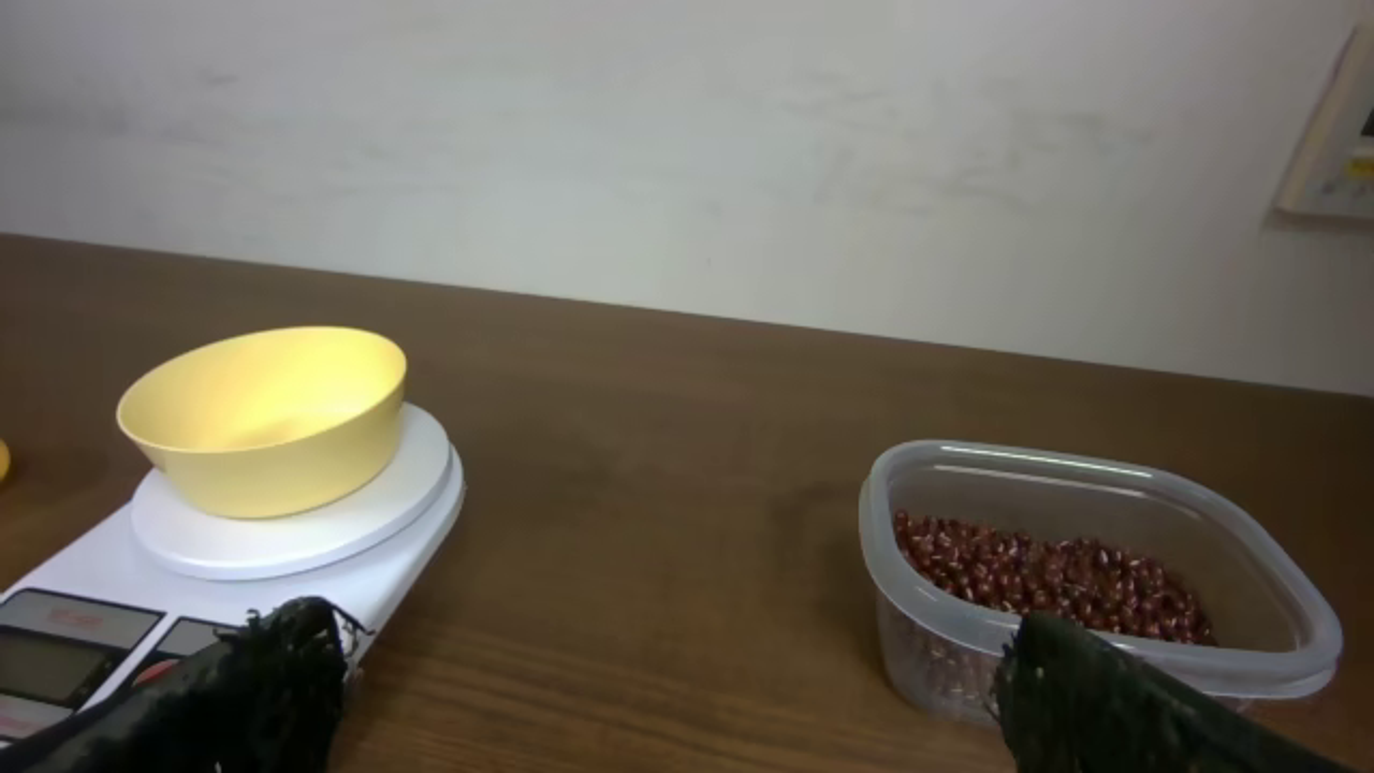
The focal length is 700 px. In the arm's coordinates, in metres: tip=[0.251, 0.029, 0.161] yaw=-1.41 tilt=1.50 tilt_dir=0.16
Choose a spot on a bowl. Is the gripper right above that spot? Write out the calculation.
Bowl: pixel (260, 417)
Where the gripper would land: below the picture
Gap right in the picture ≈ -0.220 m
Gap up in the picture ≈ 0.246 m
Picture right, in the arm's axes = (cos(yaw), sin(yaw)) = (cos(-1.41), sin(-1.41)) = (0.160, -0.987)
Picture up, in the arm's axes = (-sin(yaw), cos(yaw)) = (0.987, 0.160)
Move = gap right × picture right + gap up × picture up = -0.220 × (0.160, -0.987) + 0.246 × (0.987, 0.160) = (0.208, 0.257) m
Target = tip + move = (0.251, 0.029) + (0.208, 0.257) = (0.459, 0.286) m
Length of the move = √(0.208² + 0.257²) = 0.331 m
Lined up (within 0.02 m)? 0.331 ≥ 0.02, so no
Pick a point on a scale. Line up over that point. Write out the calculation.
Scale: pixel (121, 608)
Where the gripper would land: below the picture
Gap right in the picture ≈ -0.224 m
Gap up in the picture ≈ 0.136 m
Picture right, in the arm's axes = (cos(yaw), sin(yaw)) = (cos(-1.41), sin(-1.41)) = (0.160, -0.987)
Picture up, in the arm's axes = (-sin(yaw), cos(yaw)) = (0.987, 0.160)
Move = gap right × picture right + gap up × picture up = -0.224 × (0.160, -0.987) + 0.136 × (0.987, 0.160) = (0.098, 0.243) m
Target = tip + move = (0.251, 0.029) + (0.098, 0.243) = (0.349, 0.272) m
Length of the move = √(0.098² + 0.243²) = 0.262 m
Lined up already (within 0.02 m)? 0.262 ≥ 0.02, so no
